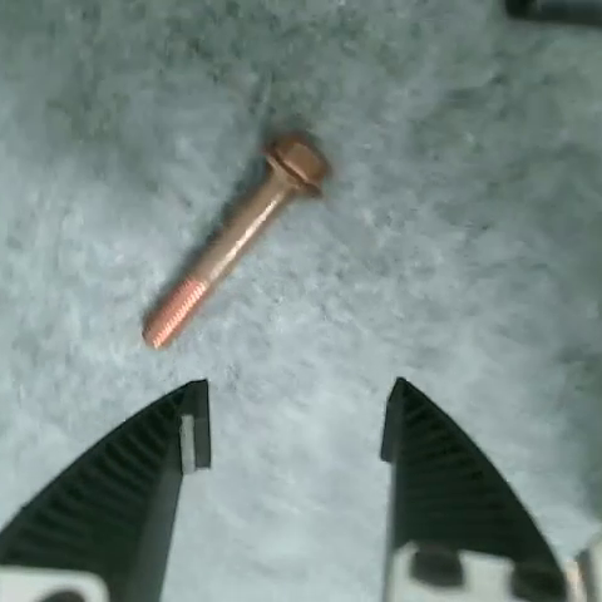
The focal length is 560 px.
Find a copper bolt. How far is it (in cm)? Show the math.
Location: (232, 238)
Edge pixels: (159, 303), (315, 149)
Apparent size = √((315 - 159)² + (303 - 149)²) = 219 px
Physical size ≈ 6.5 cm
Depth = focal length · physical size / apparent size = 560 · 6.5 / 219 = 16.6 cm
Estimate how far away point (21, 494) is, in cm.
20.1
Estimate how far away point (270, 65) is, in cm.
14.9
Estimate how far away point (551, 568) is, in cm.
7.7
